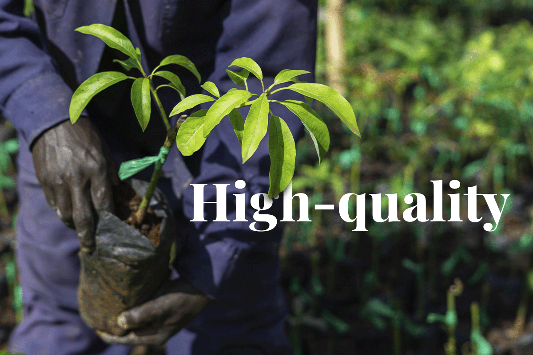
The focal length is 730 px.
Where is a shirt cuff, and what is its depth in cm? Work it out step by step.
Location: (39, 105)
Edges: (15, 128), (63, 80)
Apparent size = sqrt((63 - 15)**2 + (128 - 80)**2) = 68 px
Actual size ~ 9.3 cm
Distance from the camera = focal length * actual size / apparent size = 730 * 9.3 / 68 = 99.8 cm
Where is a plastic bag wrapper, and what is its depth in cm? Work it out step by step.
Location: (123, 265)
Edges: (90, 327), (162, 192)
Apparent size = sqrt((162 - 90)**2 + (327 - 192)**2) = 153 px
Actual size ~ 20.8 cm
Distance from the camera = focal length * actual size / apparent size = 730 * 20.8 / 153 = 99.2 cm
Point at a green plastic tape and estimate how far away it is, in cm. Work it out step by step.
Location: (142, 164)
Edges: (118, 173), (169, 151)
Apparent size = sqrt((169 - 118)**2 + (173 - 151)**2) = 56 px
Actual size ~ 7.0 cm
Distance from the camera = focal length * actual size / apparent size = 730 * 7.0 / 56 = 91.2 cm
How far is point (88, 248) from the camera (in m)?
0.990
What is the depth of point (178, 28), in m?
1.055
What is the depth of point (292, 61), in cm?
105.2
